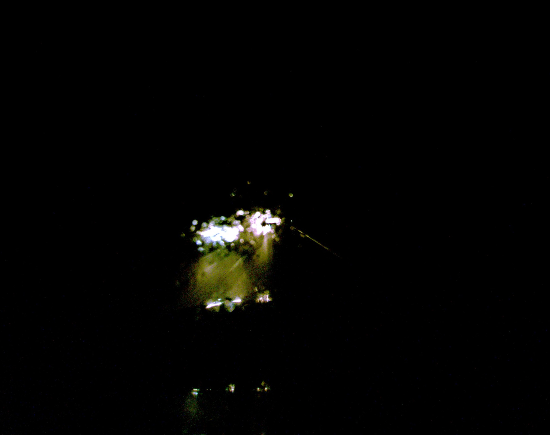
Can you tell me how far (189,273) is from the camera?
19.2 feet

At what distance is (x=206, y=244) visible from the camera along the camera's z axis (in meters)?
11.8

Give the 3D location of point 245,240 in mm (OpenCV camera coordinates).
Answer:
(-1960, 1373, 12074)

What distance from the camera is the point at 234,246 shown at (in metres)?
11.7

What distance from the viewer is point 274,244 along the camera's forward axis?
1193 cm

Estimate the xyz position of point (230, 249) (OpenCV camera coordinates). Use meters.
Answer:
(-2.80, 1.88, 11.89)

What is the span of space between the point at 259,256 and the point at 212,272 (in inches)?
96.4

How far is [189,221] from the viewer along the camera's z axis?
42.2 m

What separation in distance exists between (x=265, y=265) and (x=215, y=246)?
5796 millimetres

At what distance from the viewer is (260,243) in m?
11.9

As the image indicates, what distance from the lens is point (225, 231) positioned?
11.9 m

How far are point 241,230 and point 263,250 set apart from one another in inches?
122

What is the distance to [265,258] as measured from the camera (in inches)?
300

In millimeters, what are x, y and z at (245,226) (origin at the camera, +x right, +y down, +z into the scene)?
(-1964, 572, 12096)

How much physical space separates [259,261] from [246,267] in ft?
2.48

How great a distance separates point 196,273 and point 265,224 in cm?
3423

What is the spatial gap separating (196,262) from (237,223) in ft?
16.8

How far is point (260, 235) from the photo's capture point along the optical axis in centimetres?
1780
